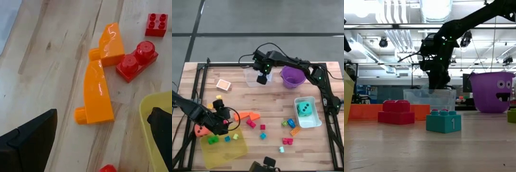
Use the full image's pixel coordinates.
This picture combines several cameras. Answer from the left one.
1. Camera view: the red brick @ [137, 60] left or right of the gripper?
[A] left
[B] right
[B] right
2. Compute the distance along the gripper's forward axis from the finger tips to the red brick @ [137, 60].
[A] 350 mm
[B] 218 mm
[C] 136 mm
[C] 136 mm
